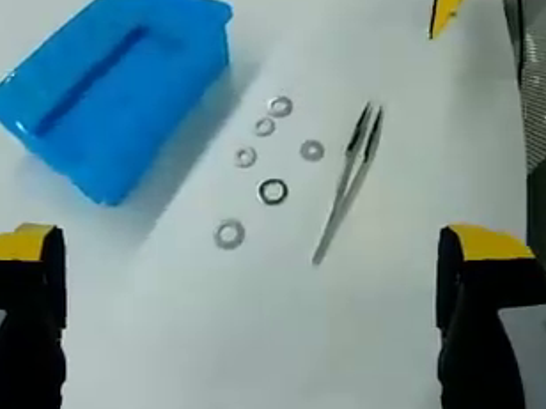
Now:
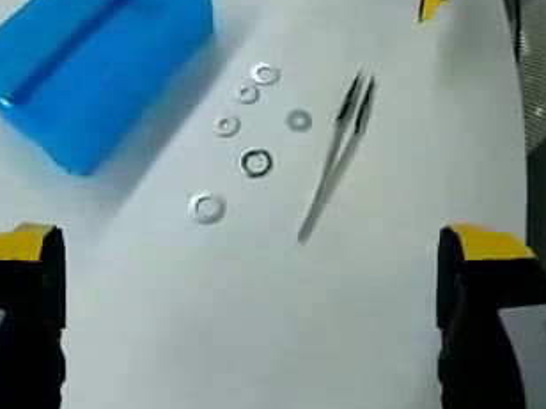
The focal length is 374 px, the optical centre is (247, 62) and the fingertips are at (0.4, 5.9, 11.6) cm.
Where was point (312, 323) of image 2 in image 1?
[326, 338]
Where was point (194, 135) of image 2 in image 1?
[213, 166]
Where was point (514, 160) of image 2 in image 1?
[516, 181]
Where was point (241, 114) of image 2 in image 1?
[258, 145]
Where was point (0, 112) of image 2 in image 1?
[27, 145]
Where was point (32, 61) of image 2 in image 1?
[55, 93]
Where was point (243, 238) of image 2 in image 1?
[262, 261]
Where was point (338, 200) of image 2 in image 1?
[350, 224]
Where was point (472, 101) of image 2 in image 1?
[476, 125]
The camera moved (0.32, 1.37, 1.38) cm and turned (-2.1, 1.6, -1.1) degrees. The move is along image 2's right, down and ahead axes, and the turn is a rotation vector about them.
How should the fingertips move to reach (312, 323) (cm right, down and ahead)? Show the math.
In image 1: (326, 338)
Lens distortion: too large to triangulate
Depth: about 14.4 cm
Right of the camera: about 3.1 cm
Down from the camera: about 12.4 cm
From the fingertips = (right, down, depth) - fingertips = (3.1, 12.4, 14.4) - (0.4, 5.9, 11.6) = (2.7, 6.5, 2.8) cm
Would closing now pinch that exact spot? no
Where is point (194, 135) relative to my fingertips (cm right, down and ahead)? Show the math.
In image 1: (213, 166)
Lens distortion: too large to triangulate
Depth: about 22.5 cm
Right of the camera: about -3.3 cm
Down from the camera: about 4.5 cm
From the fingertips = (right, down, depth) - fingertips = (-3.3, 4.5, 22.5) - (0.4, 5.9, 11.6) = (-3.7, -1.4, 10.9) cm
Would closing now pinch that exact spot? no
